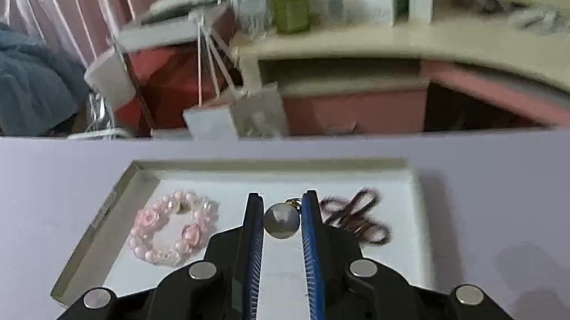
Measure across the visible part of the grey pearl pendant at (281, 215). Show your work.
Real size ≈ 1.4 cm
Edges: (281, 202), (281, 239)
Size in the image = 239 − 202 = 37 px
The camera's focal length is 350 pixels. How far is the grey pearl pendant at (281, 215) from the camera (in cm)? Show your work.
Distance = focal length × real size / size in the image = 350 × 1.4 / 37 = 13.2 cm
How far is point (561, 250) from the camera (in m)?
0.206
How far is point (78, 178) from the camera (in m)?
0.401
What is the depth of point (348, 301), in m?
0.068
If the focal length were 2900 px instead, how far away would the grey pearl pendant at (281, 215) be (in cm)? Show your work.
Distance = focal length × real size / size in the image = 2900 × 1.4 / 37 = 109.7 cm
